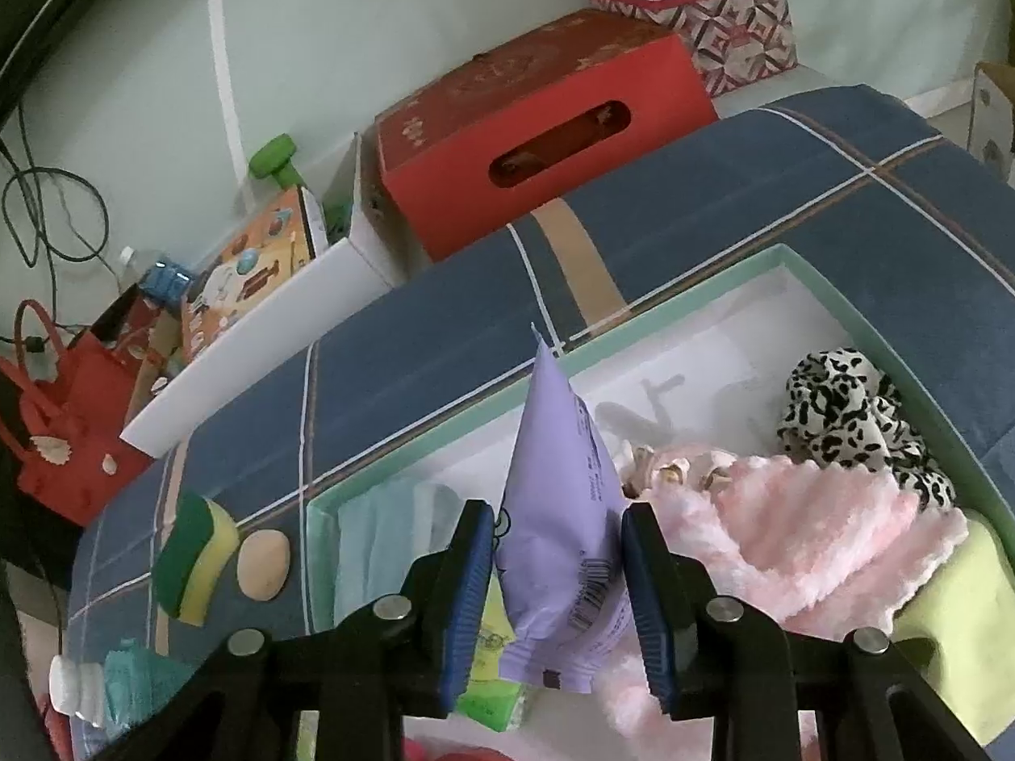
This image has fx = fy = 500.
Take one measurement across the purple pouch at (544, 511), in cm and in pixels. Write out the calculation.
Actual size ≈ 3.1 cm
Endpoints: (499, 513), (624, 509)
Size in the image = √((624 - 499)² + (513 - 509)²) = 125 px
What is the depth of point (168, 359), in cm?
51.0
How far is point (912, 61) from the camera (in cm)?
70.7
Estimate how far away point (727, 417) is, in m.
0.220
